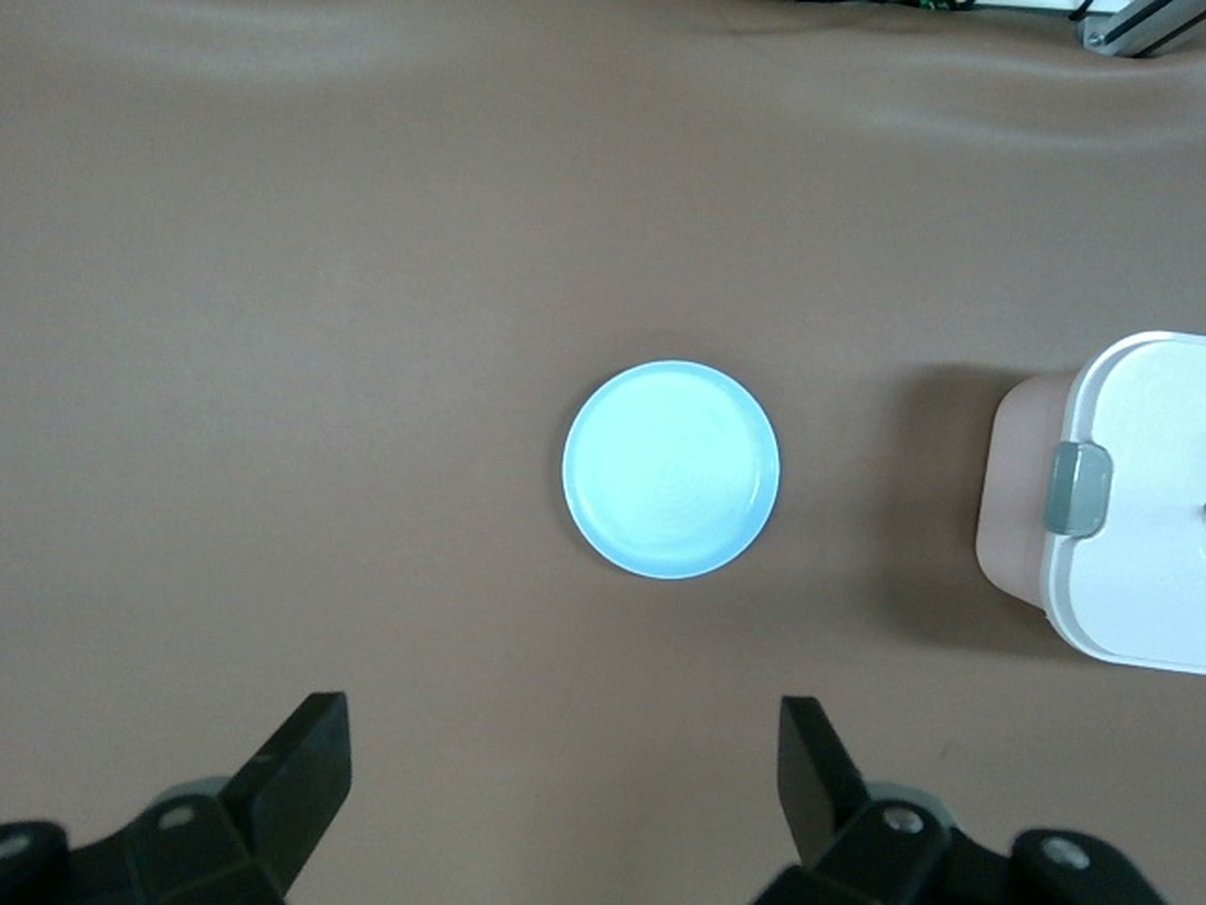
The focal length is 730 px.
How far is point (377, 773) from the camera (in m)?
0.635
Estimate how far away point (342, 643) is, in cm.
62.8
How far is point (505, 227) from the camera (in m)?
0.624
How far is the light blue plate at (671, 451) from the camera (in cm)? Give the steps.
Physical span ≈ 18.6 cm
Edge pixels: (671, 361), (671, 577)
Apparent span = 577 − 361 = 216 px
Depth = focal length × physical span / apparent span = 730 × 18.6 / 216 = 62.9 cm
